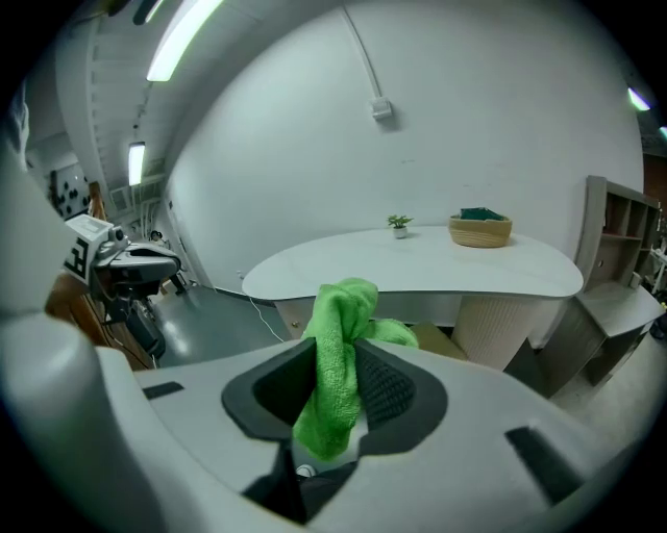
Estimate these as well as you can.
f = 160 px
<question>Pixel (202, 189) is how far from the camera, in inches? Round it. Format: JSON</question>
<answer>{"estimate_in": 56}</answer>
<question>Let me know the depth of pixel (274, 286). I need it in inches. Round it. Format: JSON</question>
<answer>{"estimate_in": 19}</answer>
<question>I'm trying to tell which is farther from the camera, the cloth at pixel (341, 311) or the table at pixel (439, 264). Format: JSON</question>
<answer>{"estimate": "table"}</answer>
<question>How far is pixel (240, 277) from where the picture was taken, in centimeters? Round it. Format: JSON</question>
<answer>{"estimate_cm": 178}</answer>
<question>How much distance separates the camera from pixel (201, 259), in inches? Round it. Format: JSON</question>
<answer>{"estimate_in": 89}</answer>
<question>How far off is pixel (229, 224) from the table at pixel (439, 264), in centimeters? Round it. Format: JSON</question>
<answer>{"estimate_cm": 176}</answer>
